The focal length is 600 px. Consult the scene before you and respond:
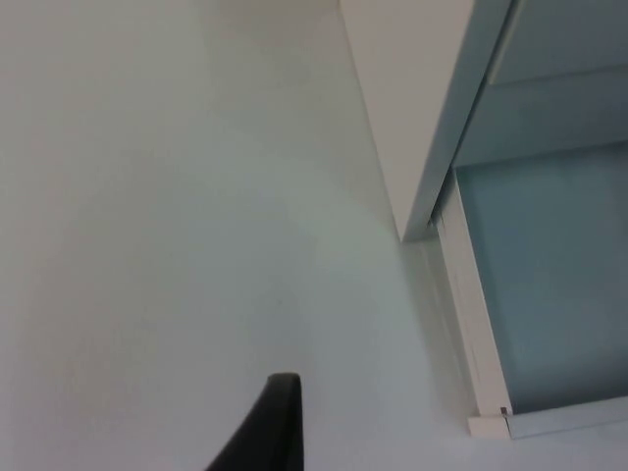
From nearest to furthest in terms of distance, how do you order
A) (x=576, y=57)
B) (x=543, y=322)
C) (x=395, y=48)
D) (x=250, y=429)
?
(x=250, y=429)
(x=576, y=57)
(x=395, y=48)
(x=543, y=322)

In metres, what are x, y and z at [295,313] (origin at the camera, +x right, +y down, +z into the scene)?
(-0.015, 0.047, 0.421)

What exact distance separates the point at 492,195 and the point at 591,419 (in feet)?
0.514

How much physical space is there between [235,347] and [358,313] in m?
0.089

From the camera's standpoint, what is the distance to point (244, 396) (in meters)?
0.397

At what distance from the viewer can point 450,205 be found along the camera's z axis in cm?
38.5

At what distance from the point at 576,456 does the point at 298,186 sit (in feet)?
0.869

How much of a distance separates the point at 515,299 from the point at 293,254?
16.0 cm

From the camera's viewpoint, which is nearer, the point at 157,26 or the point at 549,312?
the point at 549,312

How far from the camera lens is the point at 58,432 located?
388 mm

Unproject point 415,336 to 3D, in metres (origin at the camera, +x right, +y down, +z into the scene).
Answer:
(0.067, 0.062, 0.414)

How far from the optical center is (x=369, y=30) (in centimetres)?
43.6

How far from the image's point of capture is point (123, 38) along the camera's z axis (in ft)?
1.730

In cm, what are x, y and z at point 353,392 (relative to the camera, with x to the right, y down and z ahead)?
(2.4, 9.6, 39.9)

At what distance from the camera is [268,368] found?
1.330ft

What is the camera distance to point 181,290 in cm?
42.9

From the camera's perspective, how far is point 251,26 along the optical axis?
1.752ft

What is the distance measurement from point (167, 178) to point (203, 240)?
0.206 feet

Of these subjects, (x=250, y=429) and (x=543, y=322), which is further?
(x=543, y=322)

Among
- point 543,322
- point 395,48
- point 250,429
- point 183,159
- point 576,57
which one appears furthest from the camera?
point 183,159

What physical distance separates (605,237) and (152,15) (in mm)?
420

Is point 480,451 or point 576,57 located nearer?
point 576,57

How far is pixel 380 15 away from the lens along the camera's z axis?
15.46 inches
